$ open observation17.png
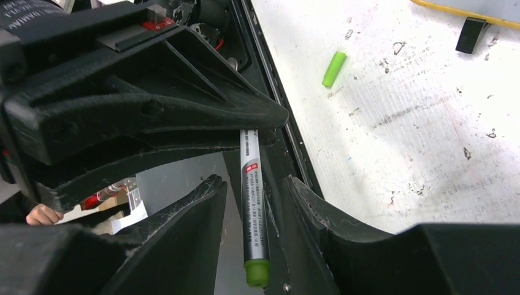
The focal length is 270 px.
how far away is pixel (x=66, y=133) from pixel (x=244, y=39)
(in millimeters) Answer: 365 mm
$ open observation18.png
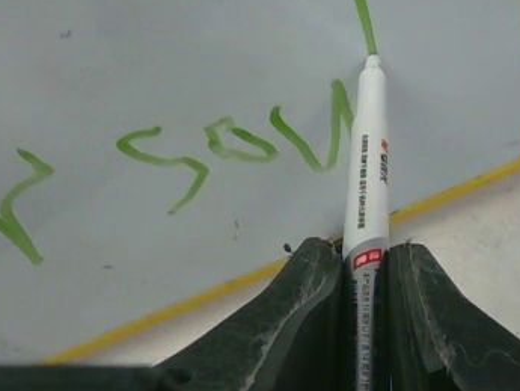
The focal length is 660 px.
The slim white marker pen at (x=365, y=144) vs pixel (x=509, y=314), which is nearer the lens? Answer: the slim white marker pen at (x=365, y=144)
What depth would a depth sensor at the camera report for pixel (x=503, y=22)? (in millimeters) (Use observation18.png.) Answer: 186 mm
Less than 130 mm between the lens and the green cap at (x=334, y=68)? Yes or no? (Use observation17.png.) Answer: no
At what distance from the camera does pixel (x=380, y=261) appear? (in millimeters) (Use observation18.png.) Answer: 134 mm
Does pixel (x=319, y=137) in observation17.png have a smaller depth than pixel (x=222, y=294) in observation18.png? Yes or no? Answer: no
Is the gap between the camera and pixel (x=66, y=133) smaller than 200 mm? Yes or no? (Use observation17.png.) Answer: yes
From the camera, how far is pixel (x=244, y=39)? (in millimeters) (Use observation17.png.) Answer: 413 mm
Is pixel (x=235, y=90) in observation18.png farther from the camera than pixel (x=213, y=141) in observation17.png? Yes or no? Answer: yes
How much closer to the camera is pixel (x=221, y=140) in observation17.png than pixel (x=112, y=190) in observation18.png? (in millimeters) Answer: 57 mm
